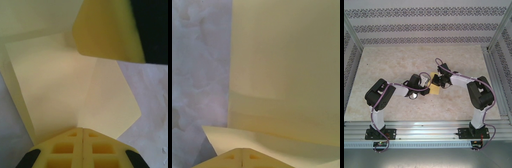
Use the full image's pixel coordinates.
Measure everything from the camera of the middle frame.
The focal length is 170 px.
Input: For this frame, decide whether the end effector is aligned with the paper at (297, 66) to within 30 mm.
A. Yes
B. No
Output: B
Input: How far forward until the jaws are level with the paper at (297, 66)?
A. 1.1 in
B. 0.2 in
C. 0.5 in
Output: A
